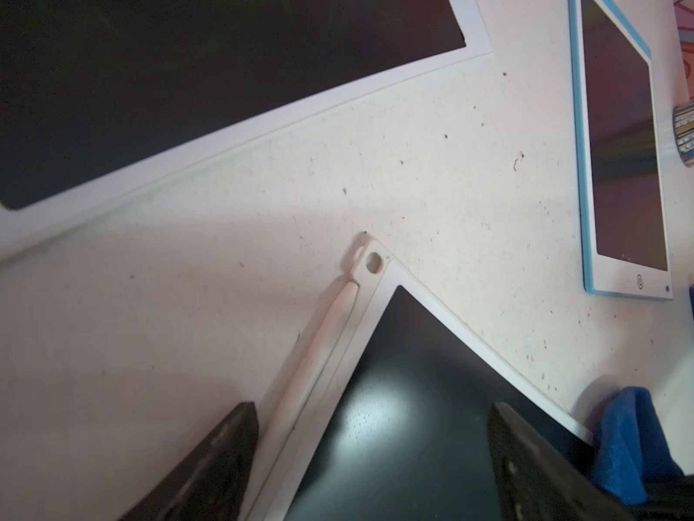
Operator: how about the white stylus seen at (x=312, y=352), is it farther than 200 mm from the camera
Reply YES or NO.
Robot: NO
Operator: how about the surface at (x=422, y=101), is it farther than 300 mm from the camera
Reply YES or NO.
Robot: NO
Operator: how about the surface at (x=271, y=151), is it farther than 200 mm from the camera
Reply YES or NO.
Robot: NO
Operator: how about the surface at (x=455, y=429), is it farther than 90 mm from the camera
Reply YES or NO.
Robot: YES
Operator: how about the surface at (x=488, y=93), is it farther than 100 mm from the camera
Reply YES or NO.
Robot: YES
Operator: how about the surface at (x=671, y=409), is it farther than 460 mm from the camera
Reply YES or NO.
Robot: NO
